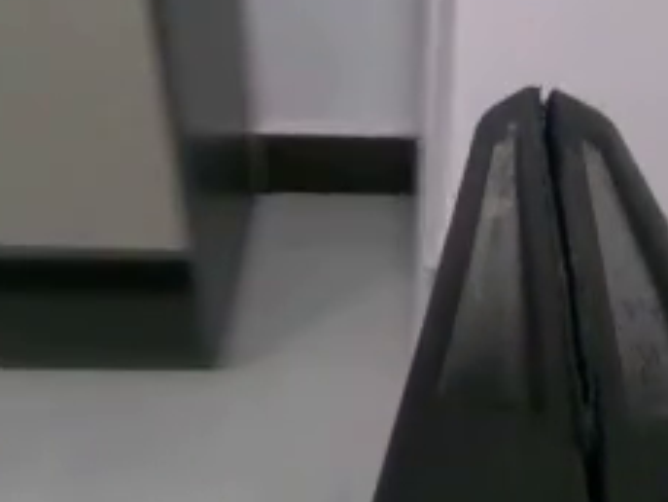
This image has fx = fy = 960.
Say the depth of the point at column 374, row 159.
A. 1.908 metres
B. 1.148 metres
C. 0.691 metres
B

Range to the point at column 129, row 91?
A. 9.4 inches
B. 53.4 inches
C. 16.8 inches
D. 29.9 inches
D

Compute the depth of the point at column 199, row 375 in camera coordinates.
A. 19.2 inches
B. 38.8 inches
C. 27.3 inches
B

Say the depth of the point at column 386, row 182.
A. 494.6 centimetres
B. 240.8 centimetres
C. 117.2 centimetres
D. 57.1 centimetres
C

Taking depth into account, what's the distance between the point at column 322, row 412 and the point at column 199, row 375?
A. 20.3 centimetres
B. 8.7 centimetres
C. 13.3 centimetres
C

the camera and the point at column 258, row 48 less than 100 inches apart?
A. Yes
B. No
A

